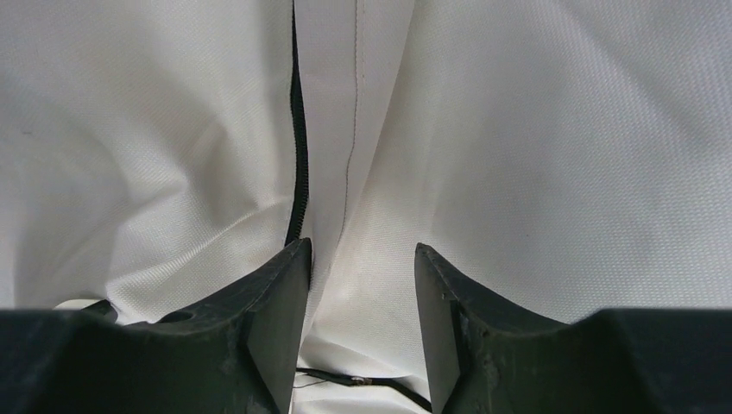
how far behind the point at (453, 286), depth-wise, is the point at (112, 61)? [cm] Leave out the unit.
3.3
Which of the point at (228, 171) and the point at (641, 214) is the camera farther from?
point at (228, 171)
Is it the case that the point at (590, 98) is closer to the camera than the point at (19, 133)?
Yes.
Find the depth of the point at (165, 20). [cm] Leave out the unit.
12.5
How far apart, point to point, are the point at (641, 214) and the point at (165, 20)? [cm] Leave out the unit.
17.5
